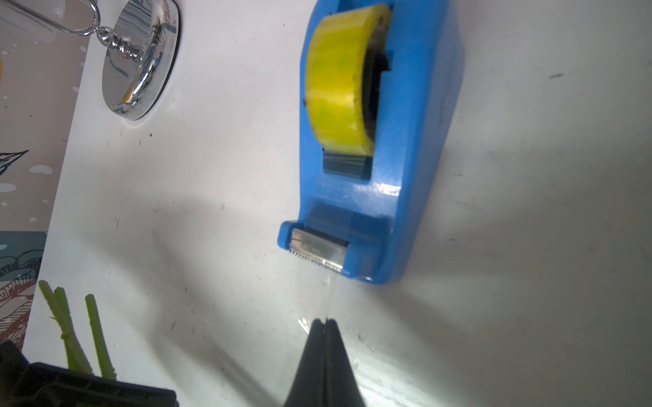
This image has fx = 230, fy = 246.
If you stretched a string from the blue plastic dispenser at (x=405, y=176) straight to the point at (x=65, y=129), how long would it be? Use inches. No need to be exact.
27 in

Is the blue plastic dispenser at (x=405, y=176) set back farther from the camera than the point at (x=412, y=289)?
no

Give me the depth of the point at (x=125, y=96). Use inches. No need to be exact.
10 in

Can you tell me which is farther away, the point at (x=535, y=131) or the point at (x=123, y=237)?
the point at (x=123, y=237)

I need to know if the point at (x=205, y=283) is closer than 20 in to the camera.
yes

